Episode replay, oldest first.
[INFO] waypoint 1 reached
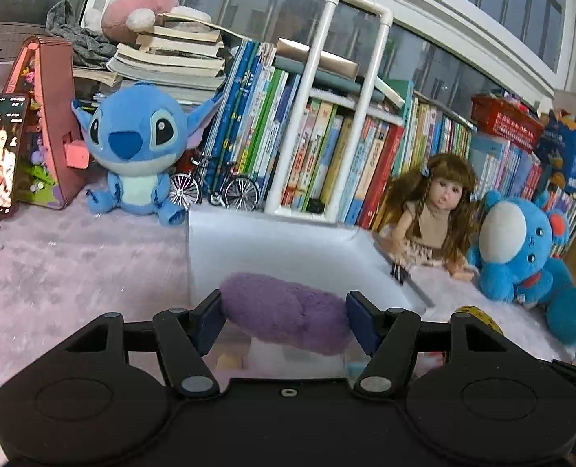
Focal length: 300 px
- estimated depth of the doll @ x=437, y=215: 52.1 centimeters
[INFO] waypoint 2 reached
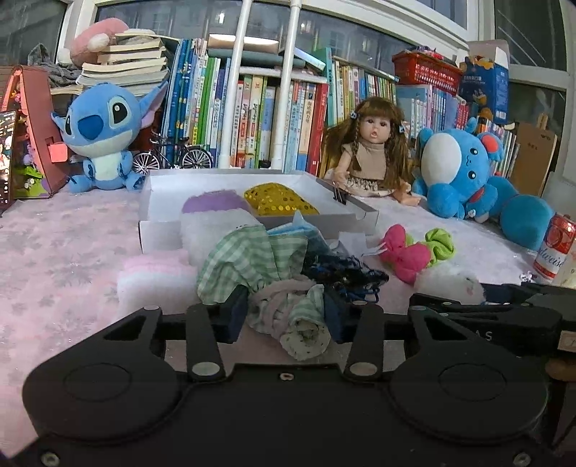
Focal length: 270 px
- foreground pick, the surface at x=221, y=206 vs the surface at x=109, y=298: The surface at x=109, y=298
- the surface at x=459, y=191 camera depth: 51.2 centimeters
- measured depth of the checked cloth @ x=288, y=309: 13.3 centimeters
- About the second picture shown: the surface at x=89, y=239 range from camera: 23.9 centimeters
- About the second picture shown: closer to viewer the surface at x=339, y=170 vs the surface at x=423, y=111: The surface at x=339, y=170
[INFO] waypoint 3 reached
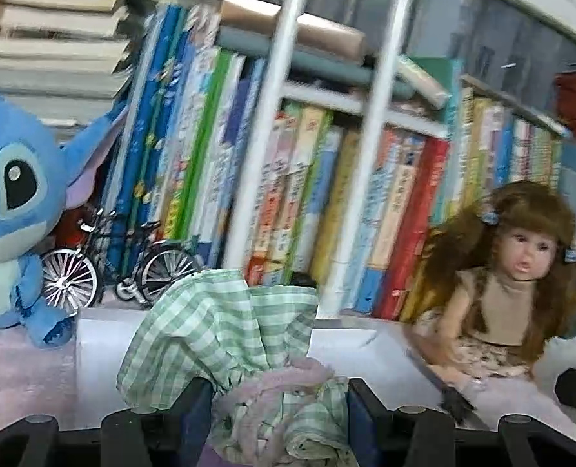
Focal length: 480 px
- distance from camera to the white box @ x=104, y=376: 32.7 centimeters
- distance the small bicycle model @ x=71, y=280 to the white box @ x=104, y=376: 11.4 centimeters
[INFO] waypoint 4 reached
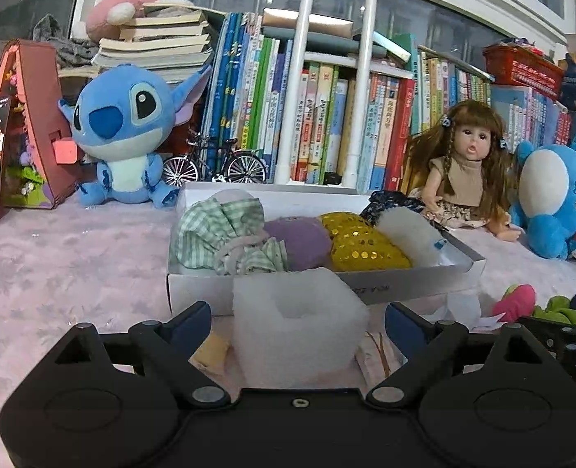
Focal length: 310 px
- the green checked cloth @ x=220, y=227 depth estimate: 22.6 centimeters
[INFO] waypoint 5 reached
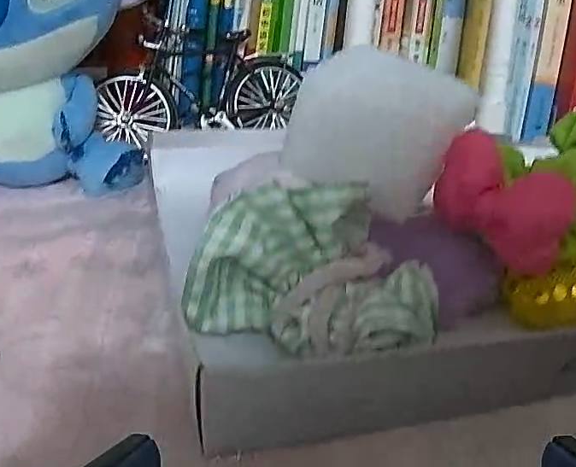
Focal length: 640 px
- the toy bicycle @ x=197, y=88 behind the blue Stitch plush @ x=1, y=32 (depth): 17.5 centimeters
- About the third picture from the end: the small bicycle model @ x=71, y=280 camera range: 40.0 centimeters
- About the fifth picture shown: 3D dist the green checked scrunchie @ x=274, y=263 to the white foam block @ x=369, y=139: 6.9 centimeters
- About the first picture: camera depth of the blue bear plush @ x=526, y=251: 47.9 centimeters
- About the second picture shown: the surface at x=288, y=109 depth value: 56.6 centimeters
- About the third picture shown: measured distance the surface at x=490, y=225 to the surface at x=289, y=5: 30.6 centimeters
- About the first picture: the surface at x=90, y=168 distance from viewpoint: 44.1 centimeters
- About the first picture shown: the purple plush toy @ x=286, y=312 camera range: 13.5 centimeters
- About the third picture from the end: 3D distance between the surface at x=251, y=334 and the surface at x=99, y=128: 28.1 centimeters
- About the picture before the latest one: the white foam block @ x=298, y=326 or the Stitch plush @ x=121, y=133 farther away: The Stitch plush
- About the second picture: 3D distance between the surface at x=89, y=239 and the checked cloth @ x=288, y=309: 24.4 centimeters
